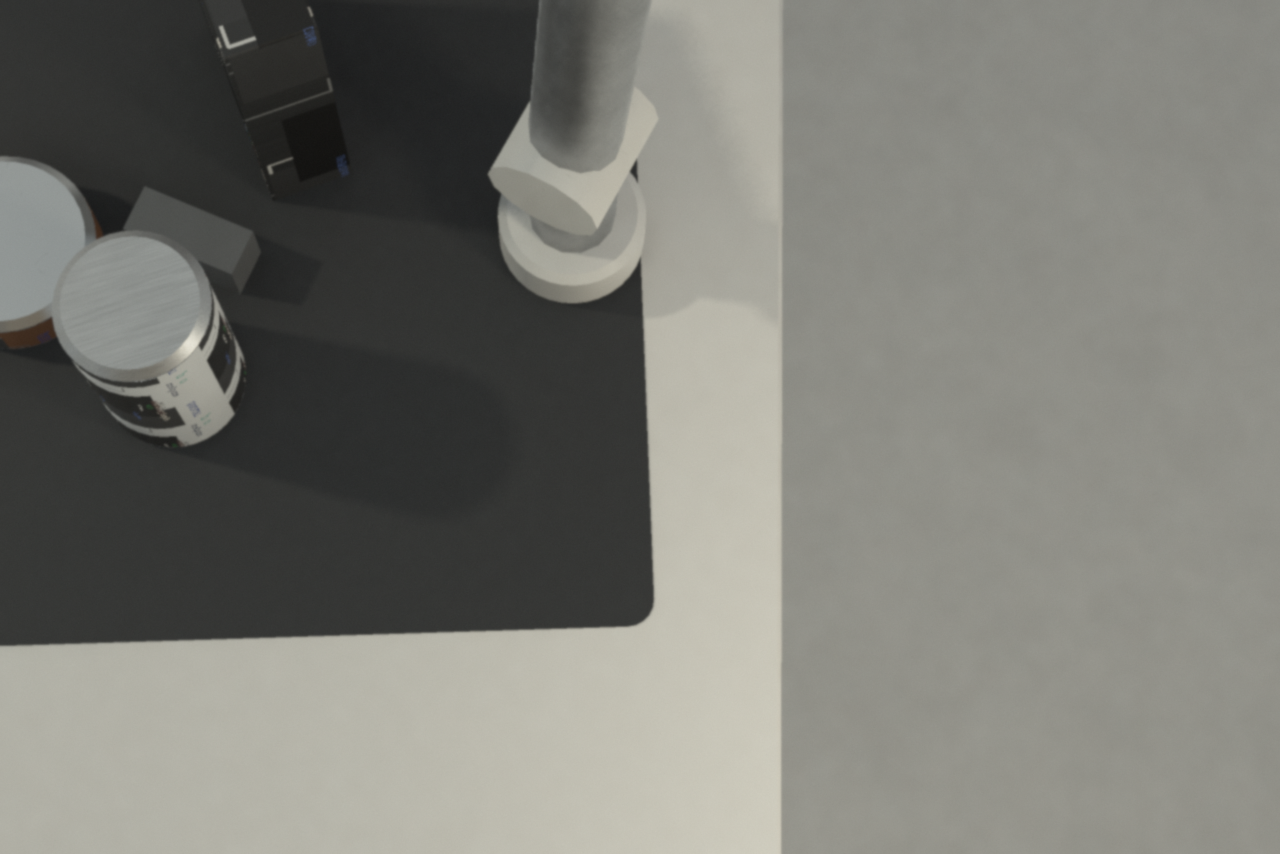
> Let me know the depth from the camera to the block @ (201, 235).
107.5 cm.
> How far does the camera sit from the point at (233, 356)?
104.4 cm.
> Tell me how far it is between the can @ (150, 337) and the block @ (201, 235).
12.0 cm.
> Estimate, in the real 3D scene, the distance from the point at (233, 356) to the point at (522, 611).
17.4 cm.
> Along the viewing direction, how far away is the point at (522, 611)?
106.8 cm.
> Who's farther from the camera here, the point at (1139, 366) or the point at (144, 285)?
The point at (1139, 366).
